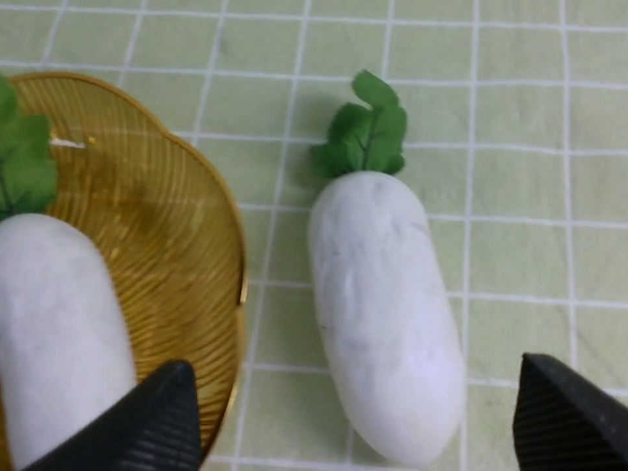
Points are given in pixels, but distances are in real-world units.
What's the straight distance from the spot at pixel [311, 292] over to the spot at pixel [524, 40]? Roughly is fine. Don't use digits.
Eighteen centimetres
Range to the spot at pixel [111, 368]? Roughly is fine. Don't use digits.
Twenty-two centimetres
Quick one: depth of the spot at pixel [26, 279]? Roughly is fine. Don't use digits.
Twenty-three centimetres
